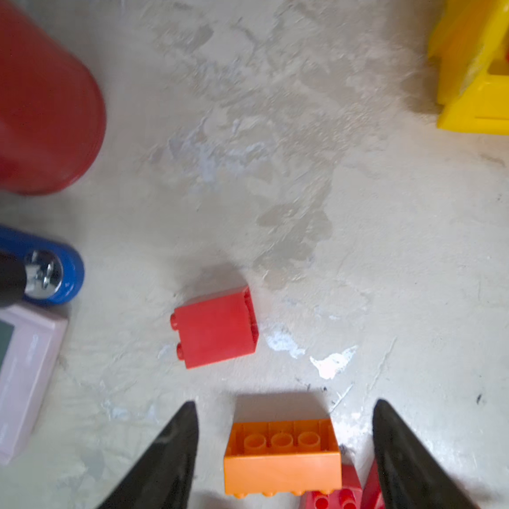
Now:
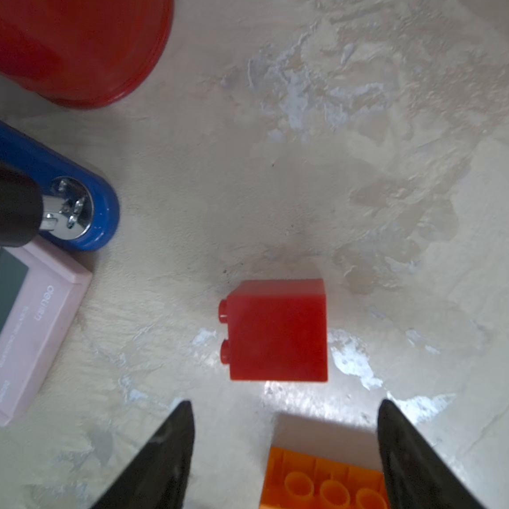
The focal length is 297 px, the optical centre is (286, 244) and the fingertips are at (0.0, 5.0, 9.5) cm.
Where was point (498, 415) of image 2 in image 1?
[387, 353]
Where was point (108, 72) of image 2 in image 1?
[61, 165]
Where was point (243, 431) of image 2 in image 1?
[209, 417]
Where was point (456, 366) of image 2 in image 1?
[353, 325]
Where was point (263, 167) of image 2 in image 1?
[191, 213]
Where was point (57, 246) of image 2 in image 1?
[35, 305]
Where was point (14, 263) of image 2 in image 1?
[1, 325]
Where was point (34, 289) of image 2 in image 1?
[21, 341]
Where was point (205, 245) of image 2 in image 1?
[156, 279]
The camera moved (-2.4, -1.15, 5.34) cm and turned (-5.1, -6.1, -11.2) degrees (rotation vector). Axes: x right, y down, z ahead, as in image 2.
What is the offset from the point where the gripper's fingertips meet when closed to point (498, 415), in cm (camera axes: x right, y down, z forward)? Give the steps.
In image 1: (387, 353)
Lens distortion: small
With the camera's turn undone = (387, 353) rotated by (5.1, 6.1, 11.2) degrees = (399, 348)
Disparity in x = 399 - 498 = -99 px
Pixels from centre = 399 - 286 = 113 px
Depth = (focal length · move right - pixels from centre · move ahead) / disparity = (297 · (-2.4) - 113 · 5.34) / (-99) = (-712.8 - 603.42) / (-99) = -1316.22 / (-99) = 13.3 cm
Right of the camera ≈ 9.5 cm
Down from the camera ≈ 7.2 cm
Offset = (right, down, depth) - fingertips = (9.5, 7.2, 13.3) - (0.0, 5.0, 9.5) = (9.5, 2.2, 3.8) cm
Between the fingers? no
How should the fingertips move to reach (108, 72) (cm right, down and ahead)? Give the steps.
In image 1: (61, 165)
Lens distortion: small, but non-square pixels can throw off triangulation
Depth by eye ≈ 12.7 cm
Right of the camera ≈ -7.6 cm
Down from the camera ≈ -6.9 cm
Offset = (right, down, depth) - fingertips = (-7.6, -6.9, 12.7) - (0.0, 5.0, 9.5) = (-7.6, -11.9, 3.2) cm
Between the fingers? no
